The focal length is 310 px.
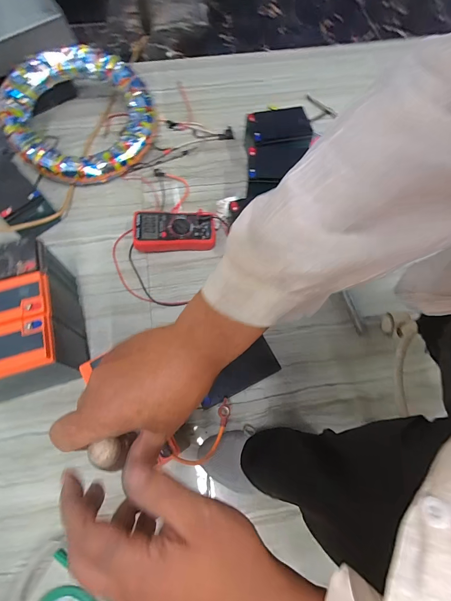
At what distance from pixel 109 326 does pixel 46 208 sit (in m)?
0.32

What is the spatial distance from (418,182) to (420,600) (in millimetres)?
207

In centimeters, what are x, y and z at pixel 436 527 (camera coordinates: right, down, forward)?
(10.0, 10.8, 15.0)

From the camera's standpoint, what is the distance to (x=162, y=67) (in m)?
1.01

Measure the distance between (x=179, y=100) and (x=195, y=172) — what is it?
1.013 ft

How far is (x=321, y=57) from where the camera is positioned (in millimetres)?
1051

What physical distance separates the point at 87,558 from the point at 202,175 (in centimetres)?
83.4

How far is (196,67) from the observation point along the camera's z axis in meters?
1.03

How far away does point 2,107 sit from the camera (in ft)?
2.50

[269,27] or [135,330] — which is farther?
[269,27]

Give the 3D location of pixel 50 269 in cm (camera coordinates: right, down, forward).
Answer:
(-34.1, -6.0, 59.1)

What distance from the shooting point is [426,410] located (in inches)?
25.63

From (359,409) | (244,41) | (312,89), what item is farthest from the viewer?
(244,41)

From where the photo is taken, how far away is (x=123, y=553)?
18.3cm

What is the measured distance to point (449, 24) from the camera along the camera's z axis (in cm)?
109.6

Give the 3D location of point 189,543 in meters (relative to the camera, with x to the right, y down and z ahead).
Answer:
(-0.022, 0.144, 0.186)

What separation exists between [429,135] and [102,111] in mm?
1046

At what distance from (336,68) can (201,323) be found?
1204mm

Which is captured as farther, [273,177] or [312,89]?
[312,89]

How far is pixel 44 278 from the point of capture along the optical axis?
1.764 ft

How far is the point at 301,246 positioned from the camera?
0.19 m

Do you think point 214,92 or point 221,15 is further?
point 221,15

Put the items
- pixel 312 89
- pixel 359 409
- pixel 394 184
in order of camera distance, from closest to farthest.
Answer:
pixel 394 184
pixel 359 409
pixel 312 89
